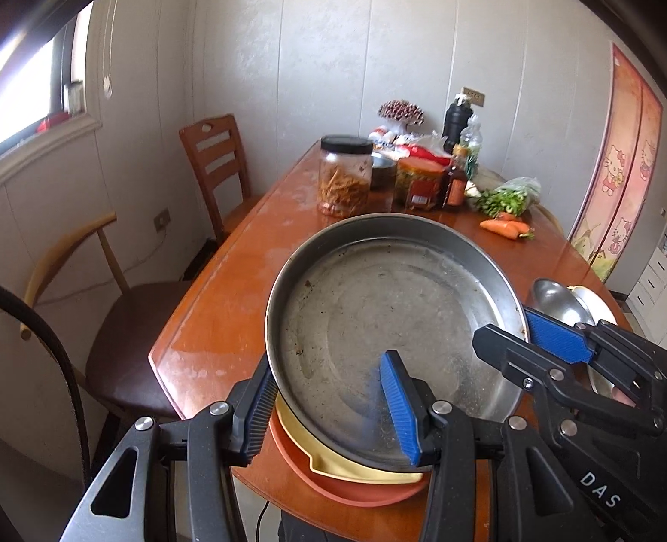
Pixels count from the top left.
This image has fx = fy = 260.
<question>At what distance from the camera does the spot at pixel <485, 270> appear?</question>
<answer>142 mm</answer>
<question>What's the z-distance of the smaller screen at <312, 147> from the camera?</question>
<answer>This photo doesn't show any smaller screen.</answer>
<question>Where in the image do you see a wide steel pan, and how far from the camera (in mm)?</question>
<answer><392, 315>, 140 mm</answer>
